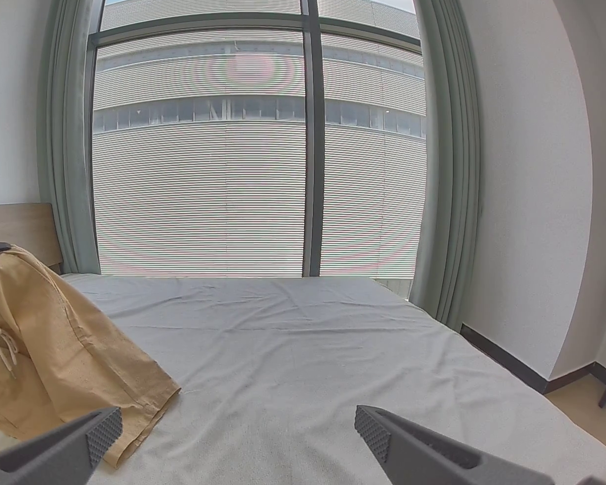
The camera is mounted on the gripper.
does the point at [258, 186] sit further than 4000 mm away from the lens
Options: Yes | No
No
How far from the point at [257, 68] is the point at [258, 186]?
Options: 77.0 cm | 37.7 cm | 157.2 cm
77.0 cm
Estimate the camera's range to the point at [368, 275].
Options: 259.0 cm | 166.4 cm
166.4 cm
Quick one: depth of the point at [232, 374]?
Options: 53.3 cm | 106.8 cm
53.3 cm
